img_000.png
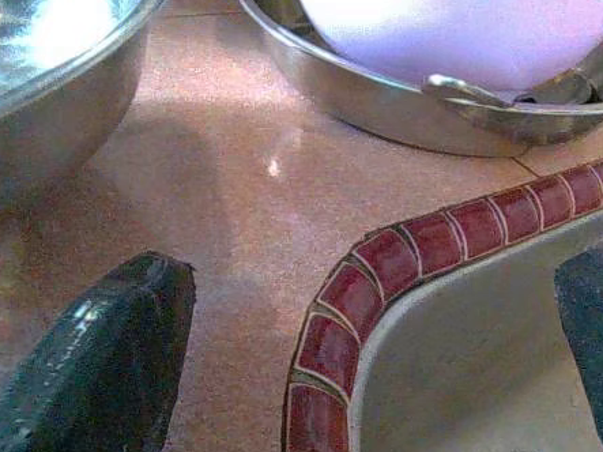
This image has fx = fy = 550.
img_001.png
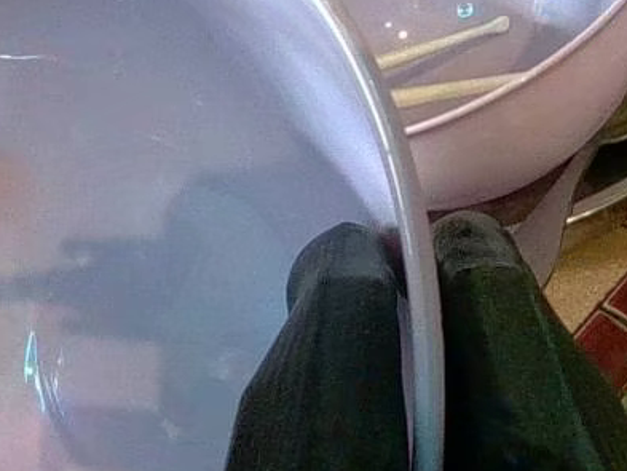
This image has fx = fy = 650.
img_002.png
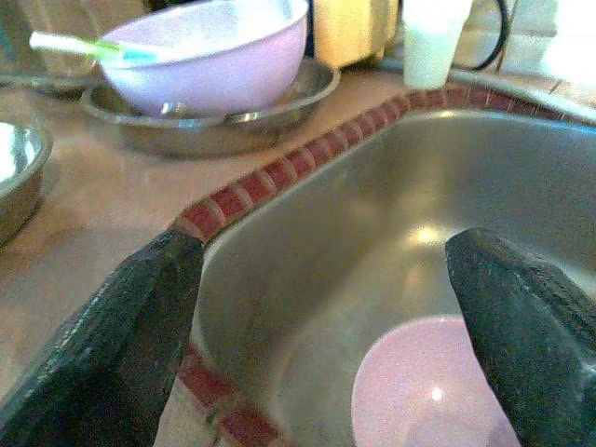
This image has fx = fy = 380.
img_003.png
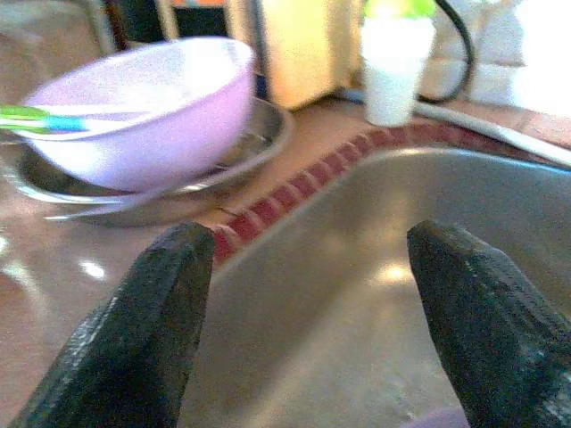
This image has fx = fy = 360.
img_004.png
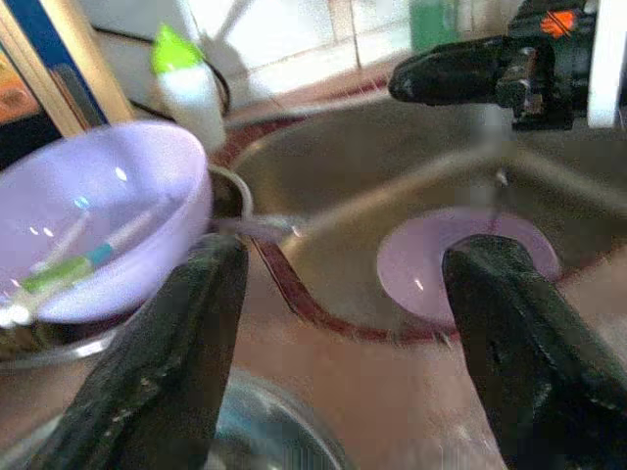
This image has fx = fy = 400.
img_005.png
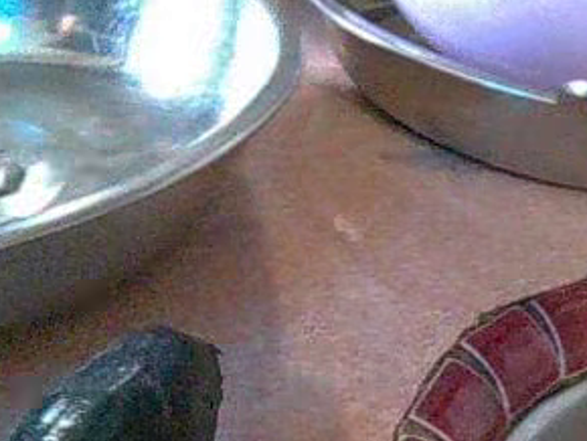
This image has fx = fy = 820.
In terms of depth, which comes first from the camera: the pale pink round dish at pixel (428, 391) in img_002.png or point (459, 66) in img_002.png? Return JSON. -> {"result": "pale pink round dish at pixel (428, 391) in img_002.png"}
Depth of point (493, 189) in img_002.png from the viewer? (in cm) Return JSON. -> {"result_cm": 32.4}
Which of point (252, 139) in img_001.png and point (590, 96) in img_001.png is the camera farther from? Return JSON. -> {"result": "point (590, 96) in img_001.png"}
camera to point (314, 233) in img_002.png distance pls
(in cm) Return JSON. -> {"result_cm": 26.4}
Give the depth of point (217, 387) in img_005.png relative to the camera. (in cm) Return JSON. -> {"result_cm": 9.4}
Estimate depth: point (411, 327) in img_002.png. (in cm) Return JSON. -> {"result_cm": 25.6}
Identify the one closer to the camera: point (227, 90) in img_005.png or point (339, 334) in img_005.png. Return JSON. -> {"result": "point (339, 334) in img_005.png"}
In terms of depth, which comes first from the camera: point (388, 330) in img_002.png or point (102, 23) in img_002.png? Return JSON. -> {"result": "point (388, 330) in img_002.png"}
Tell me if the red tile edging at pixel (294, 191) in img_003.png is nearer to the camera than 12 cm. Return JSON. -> {"result": false}
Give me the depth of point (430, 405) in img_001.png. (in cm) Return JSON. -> {"result_cm": 6.4}
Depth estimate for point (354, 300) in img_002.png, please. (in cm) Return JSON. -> {"result_cm": 30.7}
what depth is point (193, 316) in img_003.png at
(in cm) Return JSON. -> {"result_cm": 7.9}
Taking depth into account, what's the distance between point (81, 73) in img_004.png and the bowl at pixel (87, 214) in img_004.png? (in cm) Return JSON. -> {"result_cm": 10.0}
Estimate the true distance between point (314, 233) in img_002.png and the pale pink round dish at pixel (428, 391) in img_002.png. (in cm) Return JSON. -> {"result_cm": 12.3}
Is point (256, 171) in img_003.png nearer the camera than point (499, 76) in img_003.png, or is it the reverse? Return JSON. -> {"result": "point (256, 171) in img_003.png"}
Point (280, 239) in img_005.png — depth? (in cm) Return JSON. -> {"result_cm": 18.2}
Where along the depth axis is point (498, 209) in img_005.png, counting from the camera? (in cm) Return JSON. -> {"result_cm": 19.4}
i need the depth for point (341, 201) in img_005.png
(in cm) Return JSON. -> {"result_cm": 19.6}
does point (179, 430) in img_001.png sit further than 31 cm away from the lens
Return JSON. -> {"result": false}
